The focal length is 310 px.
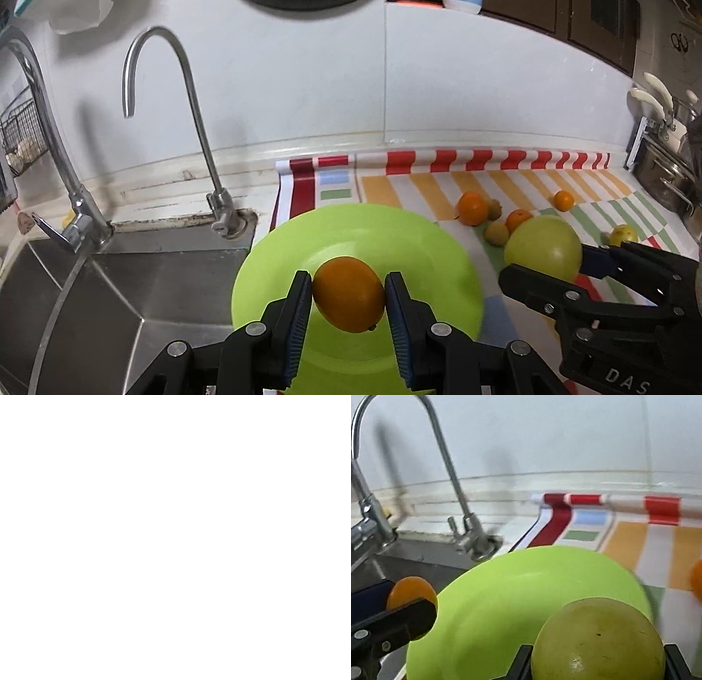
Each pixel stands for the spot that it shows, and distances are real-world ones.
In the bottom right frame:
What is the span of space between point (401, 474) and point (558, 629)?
23.63 inches

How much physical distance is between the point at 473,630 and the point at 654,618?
0.168 meters

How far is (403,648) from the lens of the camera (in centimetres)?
32.3

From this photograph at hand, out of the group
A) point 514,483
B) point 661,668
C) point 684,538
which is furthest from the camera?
point 514,483

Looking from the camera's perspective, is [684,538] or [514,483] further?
[514,483]

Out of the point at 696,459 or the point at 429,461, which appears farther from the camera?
the point at 429,461

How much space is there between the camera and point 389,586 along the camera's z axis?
0.180 m

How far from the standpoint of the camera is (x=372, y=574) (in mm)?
514

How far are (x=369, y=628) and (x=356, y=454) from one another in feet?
0.644

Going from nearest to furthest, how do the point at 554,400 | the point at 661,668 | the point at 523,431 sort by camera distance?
1. the point at 661,668
2. the point at 554,400
3. the point at 523,431

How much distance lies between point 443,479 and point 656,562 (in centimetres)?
40.2

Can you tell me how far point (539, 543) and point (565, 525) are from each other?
0.046m

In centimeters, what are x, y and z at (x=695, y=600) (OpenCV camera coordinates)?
(14.9, 5.6, 24.0)

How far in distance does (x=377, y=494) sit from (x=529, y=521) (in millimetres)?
452

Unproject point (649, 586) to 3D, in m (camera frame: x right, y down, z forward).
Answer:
(0.116, 0.047, 0.272)

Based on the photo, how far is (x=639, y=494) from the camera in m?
0.347

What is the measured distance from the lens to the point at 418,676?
23.7 cm

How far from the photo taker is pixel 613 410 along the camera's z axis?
0.328 meters

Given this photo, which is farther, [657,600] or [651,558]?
[651,558]

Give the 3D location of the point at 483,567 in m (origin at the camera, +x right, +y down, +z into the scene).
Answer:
(-0.049, 0.033, 0.344)

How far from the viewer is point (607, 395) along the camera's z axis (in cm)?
32.1

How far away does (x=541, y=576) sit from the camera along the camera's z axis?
319mm

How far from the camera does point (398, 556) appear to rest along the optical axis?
1.738 feet
